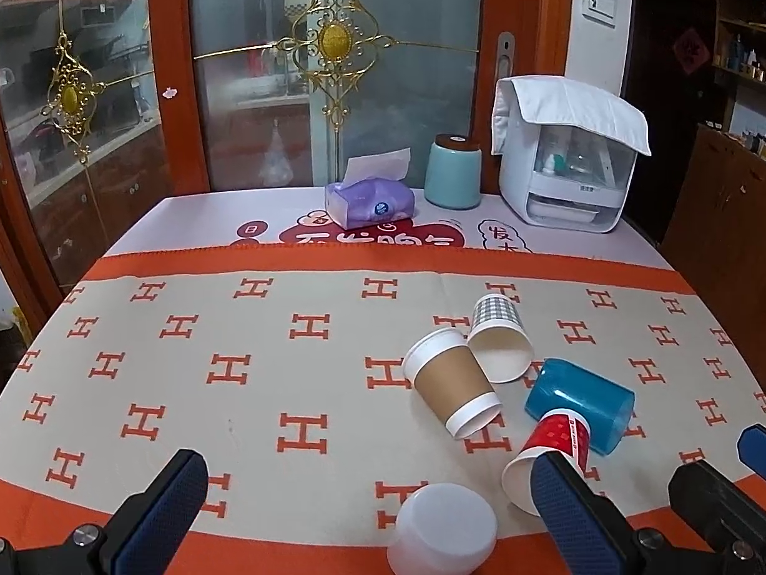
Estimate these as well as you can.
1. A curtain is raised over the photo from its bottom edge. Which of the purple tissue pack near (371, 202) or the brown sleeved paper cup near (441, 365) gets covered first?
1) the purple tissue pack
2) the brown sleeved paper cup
2
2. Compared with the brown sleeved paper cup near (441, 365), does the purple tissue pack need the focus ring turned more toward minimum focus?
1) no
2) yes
1
